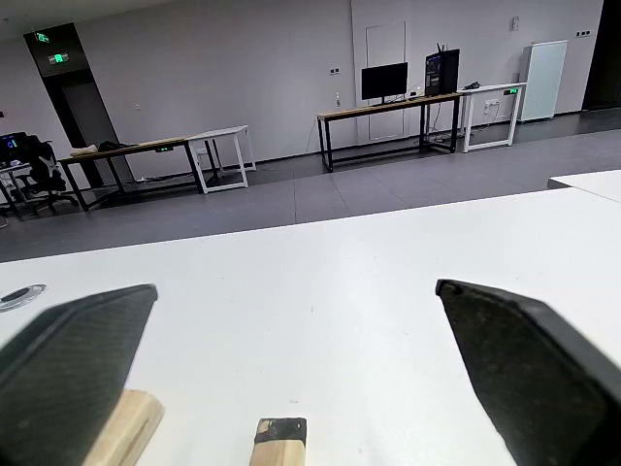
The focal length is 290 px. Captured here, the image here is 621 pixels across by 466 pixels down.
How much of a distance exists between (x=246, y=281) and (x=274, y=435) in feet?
0.542

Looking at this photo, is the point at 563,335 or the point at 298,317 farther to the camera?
the point at 298,317

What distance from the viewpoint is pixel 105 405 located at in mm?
66

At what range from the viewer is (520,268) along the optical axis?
235 millimetres

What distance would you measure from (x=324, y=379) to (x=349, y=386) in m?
0.016

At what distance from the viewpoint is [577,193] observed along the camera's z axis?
0.344m

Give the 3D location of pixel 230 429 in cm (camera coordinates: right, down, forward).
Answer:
(-4.1, 9.4, 15.7)

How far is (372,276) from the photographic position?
10.11 inches

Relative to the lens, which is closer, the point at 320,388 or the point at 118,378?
the point at 118,378

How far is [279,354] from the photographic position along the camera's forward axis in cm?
19.8

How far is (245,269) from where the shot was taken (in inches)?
11.81

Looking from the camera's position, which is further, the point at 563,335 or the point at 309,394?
the point at 309,394

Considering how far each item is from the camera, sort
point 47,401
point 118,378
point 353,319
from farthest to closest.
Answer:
point 353,319 > point 118,378 > point 47,401

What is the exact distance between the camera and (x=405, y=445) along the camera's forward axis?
0.451 feet

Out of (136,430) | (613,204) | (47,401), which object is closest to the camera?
(47,401)

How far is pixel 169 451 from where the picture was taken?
15.0 cm

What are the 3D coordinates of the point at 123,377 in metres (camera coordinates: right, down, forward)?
(-0.048, 0.032, 0.076)

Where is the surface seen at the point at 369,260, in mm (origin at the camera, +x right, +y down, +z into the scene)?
(58, 7, 280)

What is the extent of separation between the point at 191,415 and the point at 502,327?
0.166 meters

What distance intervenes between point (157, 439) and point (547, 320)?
0.181m

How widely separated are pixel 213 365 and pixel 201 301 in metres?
0.080

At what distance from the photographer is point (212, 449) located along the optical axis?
14.9 cm
